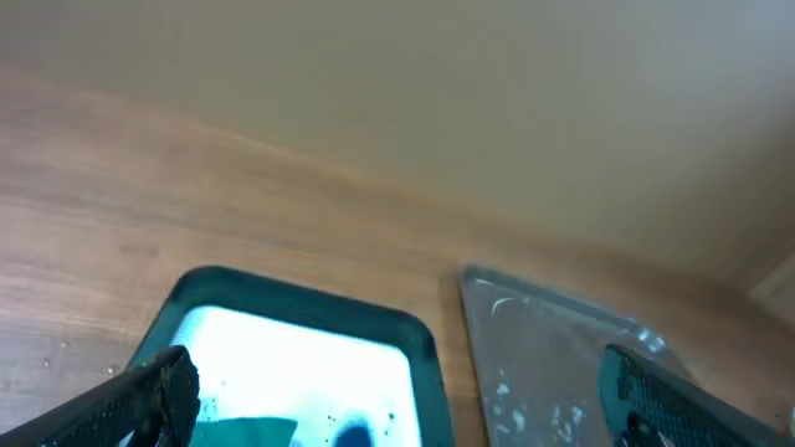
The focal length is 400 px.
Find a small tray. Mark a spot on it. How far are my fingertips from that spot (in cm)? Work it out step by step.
Where the fingertips would meet: pixel (394, 367), depth ≈ 9.5 cm
Small tray: pixel (318, 359), depth ≈ 29.5 cm
Forward = object depth − fingertip depth = 29.5 − 9.5 = 20.0 cm
Right of the fingertips ≈ -5.8 cm
Down from the fingertips ≈ 6.5 cm
Distance = √(forward² + right² + down²) = √(20.0² + (-5.8)² + 6.5²) = 21.8 cm
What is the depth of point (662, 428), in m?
0.073
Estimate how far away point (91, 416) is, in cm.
6.4
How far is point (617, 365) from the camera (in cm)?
8.7
